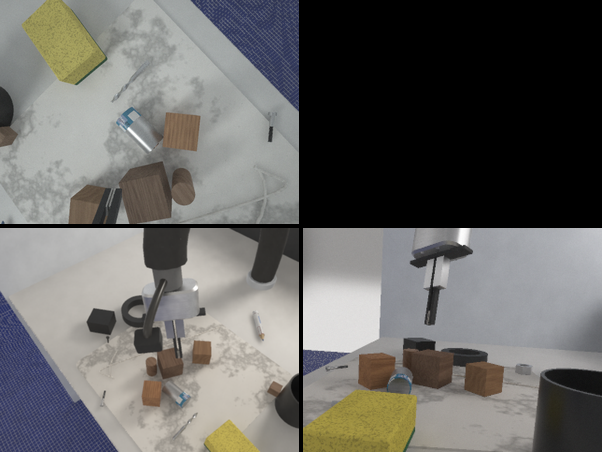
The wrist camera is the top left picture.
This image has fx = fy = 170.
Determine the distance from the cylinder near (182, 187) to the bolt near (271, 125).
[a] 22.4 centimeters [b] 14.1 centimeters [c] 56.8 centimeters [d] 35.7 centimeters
b
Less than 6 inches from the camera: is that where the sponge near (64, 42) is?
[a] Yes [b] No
b
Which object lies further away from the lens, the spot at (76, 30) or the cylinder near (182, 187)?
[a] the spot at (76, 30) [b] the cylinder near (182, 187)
a
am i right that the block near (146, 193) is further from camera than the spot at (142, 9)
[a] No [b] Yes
a
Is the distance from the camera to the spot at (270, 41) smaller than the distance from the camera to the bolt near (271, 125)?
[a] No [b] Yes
a
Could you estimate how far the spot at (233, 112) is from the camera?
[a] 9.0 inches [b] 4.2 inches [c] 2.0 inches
a
